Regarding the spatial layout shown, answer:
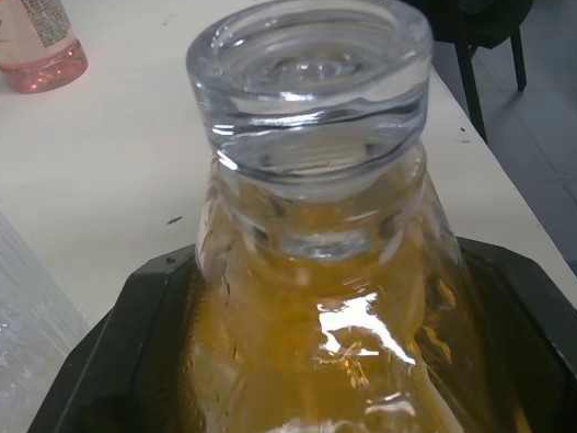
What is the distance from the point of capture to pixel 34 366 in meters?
0.131

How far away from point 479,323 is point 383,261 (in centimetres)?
1.8

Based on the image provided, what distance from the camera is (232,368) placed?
0.066 m

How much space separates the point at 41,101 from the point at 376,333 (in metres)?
0.335

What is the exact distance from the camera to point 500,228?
0.188 meters

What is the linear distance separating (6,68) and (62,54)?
4.5cm

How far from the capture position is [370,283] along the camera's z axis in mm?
72

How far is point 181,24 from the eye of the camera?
0.389m

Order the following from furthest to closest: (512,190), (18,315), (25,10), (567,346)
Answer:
(25,10), (512,190), (18,315), (567,346)

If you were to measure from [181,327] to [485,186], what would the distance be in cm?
17.8

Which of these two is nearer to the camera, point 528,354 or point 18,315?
point 528,354

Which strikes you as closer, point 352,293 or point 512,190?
point 352,293

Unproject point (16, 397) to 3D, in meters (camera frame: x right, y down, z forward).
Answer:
(-0.082, 0.055, 0.129)

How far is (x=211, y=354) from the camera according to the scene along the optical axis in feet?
0.225

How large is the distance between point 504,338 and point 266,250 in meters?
0.041

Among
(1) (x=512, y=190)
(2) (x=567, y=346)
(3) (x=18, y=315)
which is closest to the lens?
(2) (x=567, y=346)

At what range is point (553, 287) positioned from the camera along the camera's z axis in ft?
0.223

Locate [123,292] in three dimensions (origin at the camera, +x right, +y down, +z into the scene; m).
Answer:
(-0.028, 0.013, 0.072)

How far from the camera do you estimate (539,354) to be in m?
0.061

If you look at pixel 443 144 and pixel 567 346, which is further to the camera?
pixel 443 144

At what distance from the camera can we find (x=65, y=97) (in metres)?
0.318

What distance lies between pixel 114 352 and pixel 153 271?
1.9cm

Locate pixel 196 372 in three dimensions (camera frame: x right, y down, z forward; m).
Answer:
(-0.015, 0.025, 0.068)
